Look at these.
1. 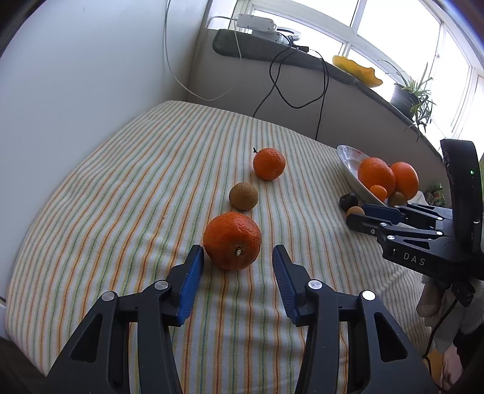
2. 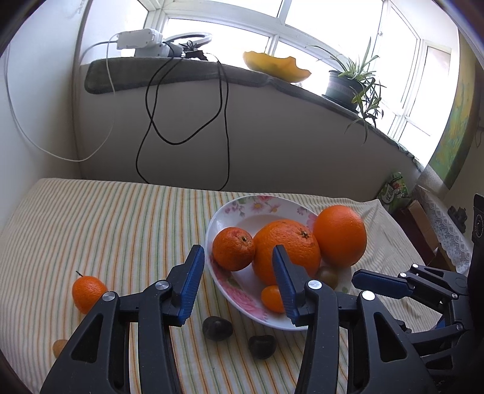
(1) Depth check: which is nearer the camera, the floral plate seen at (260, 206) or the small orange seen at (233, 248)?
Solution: the small orange
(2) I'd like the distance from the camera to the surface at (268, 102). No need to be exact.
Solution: 15 inches
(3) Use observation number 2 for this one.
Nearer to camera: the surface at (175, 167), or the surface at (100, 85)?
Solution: the surface at (100, 85)
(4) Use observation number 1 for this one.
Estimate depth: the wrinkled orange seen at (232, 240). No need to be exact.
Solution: 4 inches
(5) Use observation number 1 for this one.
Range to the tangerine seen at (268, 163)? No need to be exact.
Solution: 8 inches
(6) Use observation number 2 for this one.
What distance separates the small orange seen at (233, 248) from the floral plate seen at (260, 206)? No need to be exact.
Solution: 4 inches
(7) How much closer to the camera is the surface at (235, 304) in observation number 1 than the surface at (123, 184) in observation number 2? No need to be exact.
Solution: 5 inches
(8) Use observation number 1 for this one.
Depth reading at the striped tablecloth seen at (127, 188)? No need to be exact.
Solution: 6 inches
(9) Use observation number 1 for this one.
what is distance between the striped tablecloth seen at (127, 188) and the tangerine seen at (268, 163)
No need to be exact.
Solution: 6 inches
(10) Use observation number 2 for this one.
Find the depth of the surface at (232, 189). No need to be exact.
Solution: 21 inches
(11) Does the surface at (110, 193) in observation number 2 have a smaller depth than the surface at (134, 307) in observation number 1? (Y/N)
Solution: N
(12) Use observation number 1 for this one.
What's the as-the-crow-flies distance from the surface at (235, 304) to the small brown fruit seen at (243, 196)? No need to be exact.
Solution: 3 inches
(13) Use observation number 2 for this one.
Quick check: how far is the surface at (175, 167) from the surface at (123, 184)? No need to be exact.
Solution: 8 inches
